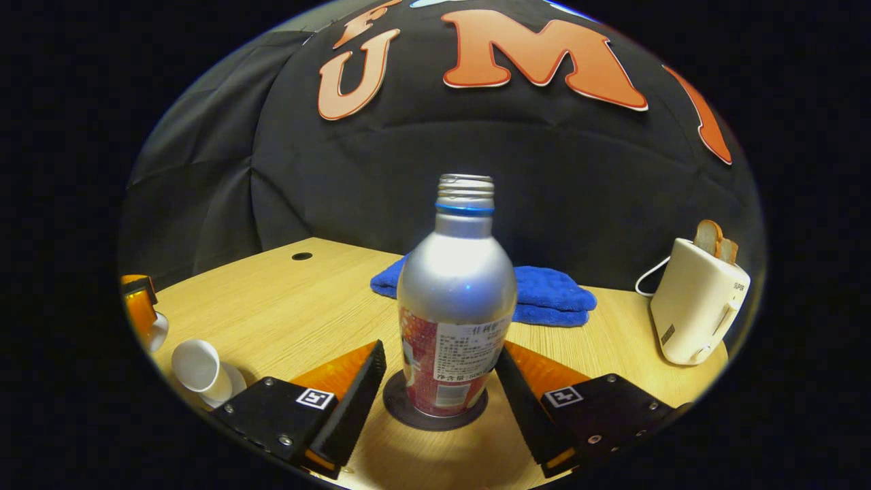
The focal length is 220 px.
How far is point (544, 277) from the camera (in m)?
0.334
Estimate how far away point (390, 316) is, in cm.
27.6
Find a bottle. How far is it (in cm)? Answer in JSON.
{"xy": [458, 281], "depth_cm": 8.6}
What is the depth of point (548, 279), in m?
0.325
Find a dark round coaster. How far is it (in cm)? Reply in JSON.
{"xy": [406, 414], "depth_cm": 12.8}
